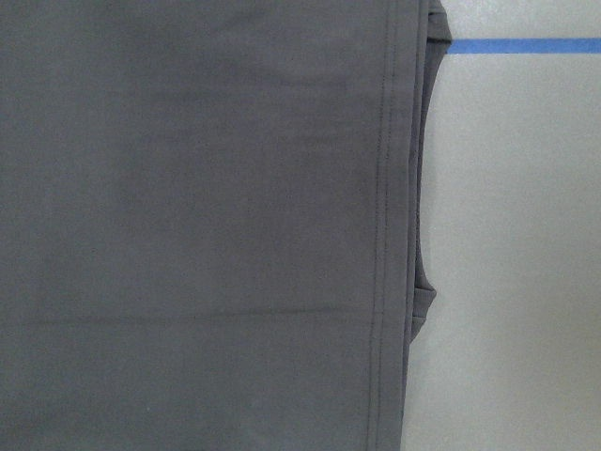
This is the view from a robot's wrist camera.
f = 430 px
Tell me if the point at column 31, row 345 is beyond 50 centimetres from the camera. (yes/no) No.
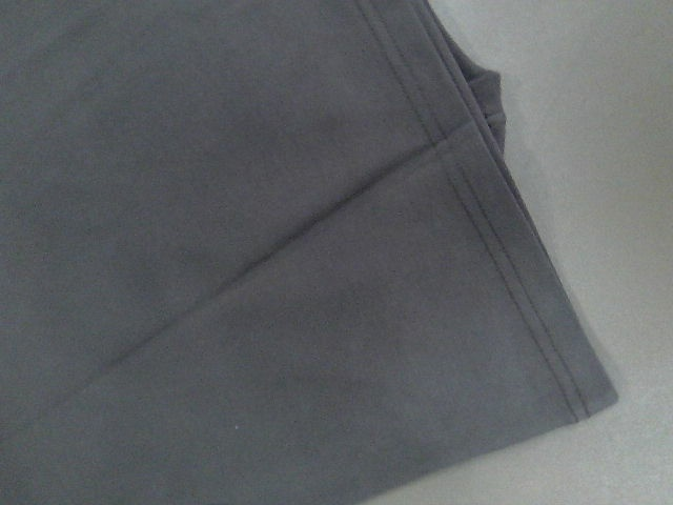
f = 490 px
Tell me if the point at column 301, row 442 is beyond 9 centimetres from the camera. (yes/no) Yes.
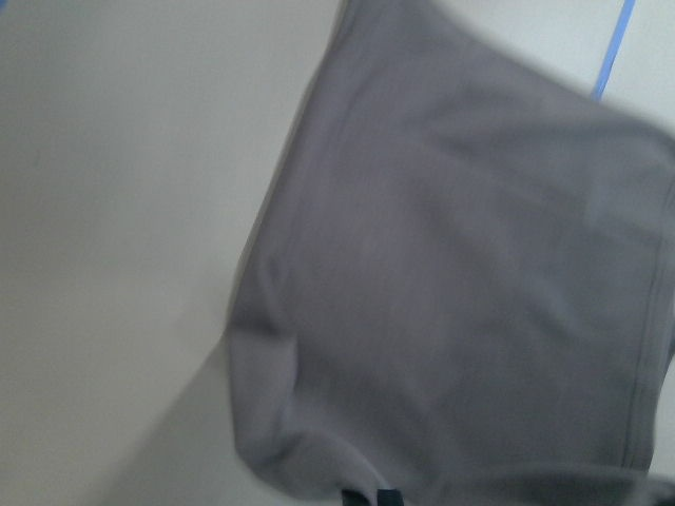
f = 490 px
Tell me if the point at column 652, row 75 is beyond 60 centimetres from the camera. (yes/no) No.
